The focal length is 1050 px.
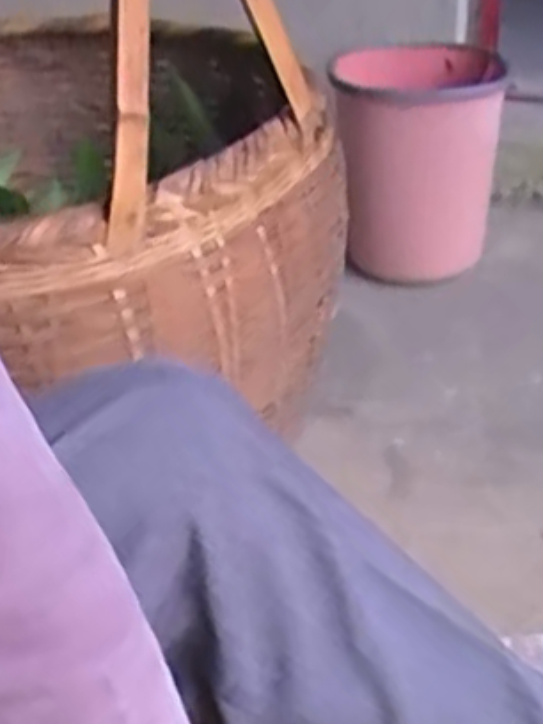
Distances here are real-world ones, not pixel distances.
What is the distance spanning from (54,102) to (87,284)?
51.1cm

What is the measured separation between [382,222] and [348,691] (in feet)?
3.178

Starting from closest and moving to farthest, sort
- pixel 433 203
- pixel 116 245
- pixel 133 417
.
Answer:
pixel 133 417 < pixel 116 245 < pixel 433 203

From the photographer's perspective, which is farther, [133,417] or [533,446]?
[533,446]

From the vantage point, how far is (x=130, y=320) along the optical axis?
628 millimetres

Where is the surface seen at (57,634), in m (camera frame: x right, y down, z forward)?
(-0.066, 0.085, 0.323)

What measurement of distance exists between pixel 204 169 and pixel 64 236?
3.85 inches

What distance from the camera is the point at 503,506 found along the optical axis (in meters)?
1.014

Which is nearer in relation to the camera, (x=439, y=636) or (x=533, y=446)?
(x=439, y=636)

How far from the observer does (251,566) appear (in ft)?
1.457

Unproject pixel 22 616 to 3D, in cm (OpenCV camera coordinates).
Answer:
(-7.5, 7.7, 31.6)

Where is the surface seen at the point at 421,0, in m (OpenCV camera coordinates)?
(0.209, -0.499, 1.491)

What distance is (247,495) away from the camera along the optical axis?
1.457 ft

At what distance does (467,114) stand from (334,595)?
972mm

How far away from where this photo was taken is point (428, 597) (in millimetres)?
506

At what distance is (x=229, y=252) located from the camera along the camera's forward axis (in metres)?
0.659

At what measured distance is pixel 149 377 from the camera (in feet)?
1.476

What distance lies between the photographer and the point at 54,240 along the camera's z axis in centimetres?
61.4

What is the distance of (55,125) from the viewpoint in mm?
1075

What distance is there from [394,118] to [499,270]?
0.286 m

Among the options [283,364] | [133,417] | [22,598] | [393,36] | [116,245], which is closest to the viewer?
[22,598]

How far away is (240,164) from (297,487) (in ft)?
0.923

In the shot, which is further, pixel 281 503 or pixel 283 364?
pixel 283 364
